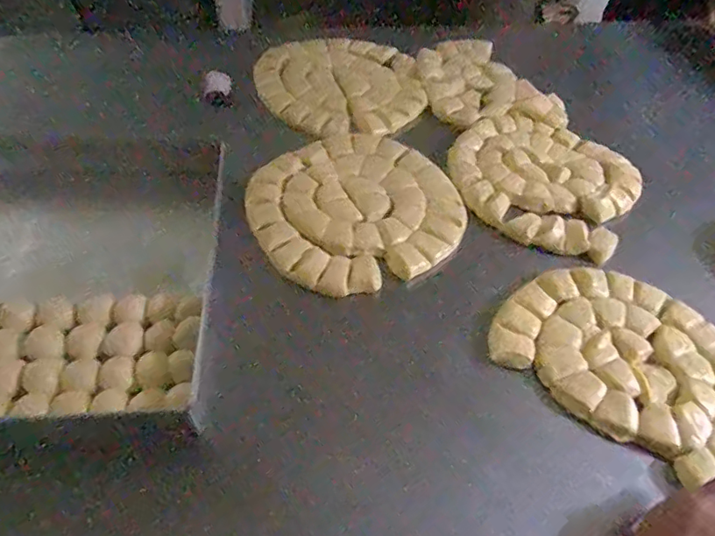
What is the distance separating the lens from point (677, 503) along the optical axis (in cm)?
46.6

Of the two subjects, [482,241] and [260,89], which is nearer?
[482,241]

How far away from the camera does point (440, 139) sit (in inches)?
34.02

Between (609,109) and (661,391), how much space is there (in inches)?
26.02

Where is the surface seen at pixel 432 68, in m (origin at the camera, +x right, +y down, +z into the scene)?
(0.137, -0.365, 0.941)

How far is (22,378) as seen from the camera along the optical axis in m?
0.54

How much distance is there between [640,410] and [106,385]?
0.57m

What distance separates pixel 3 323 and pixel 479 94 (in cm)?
79.5

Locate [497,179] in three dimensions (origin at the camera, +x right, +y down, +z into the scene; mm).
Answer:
(208, -131, 764)

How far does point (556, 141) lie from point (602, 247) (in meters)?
0.23

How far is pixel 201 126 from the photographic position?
35.40 inches

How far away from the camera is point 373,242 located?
699mm

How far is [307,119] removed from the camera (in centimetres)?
85.7

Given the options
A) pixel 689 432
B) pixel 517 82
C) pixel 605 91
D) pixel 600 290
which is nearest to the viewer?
pixel 689 432

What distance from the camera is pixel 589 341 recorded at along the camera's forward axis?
0.60m

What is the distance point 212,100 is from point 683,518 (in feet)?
2.82

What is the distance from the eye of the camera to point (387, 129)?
859 millimetres

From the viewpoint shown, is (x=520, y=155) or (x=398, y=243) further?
(x=520, y=155)

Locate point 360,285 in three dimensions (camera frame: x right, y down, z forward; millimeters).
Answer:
(4, 23, 650)

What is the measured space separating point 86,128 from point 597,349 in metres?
0.77

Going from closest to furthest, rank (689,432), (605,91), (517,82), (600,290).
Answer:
(689,432)
(600,290)
(517,82)
(605,91)

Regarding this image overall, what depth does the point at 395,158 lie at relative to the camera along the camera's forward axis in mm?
797
